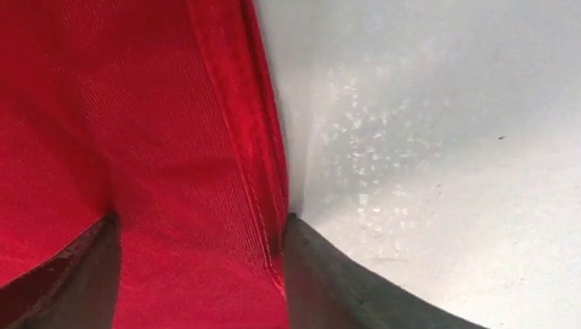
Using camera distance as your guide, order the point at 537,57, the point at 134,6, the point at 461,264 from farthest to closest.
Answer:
the point at 461,264, the point at 537,57, the point at 134,6

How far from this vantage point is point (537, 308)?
20.8 cm

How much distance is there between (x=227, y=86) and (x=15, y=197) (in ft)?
0.23

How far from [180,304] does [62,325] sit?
0.365 ft

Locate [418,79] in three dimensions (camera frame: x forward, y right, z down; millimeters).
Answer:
(108, 24, -17)

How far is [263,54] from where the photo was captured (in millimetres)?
97

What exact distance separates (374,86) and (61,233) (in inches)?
3.84

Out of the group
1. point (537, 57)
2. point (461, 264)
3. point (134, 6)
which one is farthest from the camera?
point (461, 264)

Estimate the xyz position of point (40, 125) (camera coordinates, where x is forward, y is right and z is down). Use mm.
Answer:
(108, -54, -9)

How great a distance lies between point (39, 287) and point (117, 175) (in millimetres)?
42

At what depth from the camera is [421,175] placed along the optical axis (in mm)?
135

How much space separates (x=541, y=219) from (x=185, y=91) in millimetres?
107

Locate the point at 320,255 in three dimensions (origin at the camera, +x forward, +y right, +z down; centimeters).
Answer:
(11.3, 0.6, 1.9)

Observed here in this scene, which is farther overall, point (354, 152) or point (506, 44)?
point (354, 152)

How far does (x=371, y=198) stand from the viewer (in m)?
0.14

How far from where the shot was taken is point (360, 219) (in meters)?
0.15

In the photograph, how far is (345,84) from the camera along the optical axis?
0.11m

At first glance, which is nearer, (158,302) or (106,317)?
(106,317)

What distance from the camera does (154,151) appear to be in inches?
4.59

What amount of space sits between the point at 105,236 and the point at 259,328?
0.342 ft

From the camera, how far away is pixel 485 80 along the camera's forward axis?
110mm

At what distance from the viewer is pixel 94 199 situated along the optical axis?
132mm
